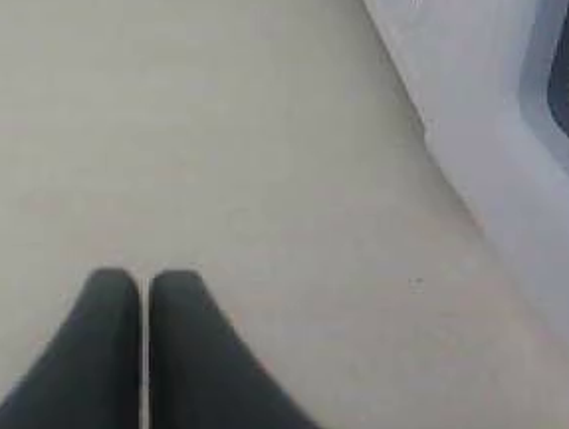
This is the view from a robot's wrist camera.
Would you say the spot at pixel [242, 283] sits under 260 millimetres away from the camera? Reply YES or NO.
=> NO.
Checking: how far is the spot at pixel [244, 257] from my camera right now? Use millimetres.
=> Relative to the camera, the spot at pixel [244, 257] sits at a depth of 410 millimetres.
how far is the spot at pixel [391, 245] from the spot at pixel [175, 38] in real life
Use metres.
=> Taking depth into account, the spot at pixel [175, 38] and the spot at pixel [391, 245] are 0.198 metres apart.
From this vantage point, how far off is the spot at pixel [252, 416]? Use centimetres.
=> The distance from the camera to the spot at pixel [252, 416] is 8.2 centimetres.
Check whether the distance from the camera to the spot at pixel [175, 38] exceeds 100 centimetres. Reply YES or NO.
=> NO.
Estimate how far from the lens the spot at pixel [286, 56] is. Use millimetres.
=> Measured from the camera, the spot at pixel [286, 56] is 539 millimetres away.
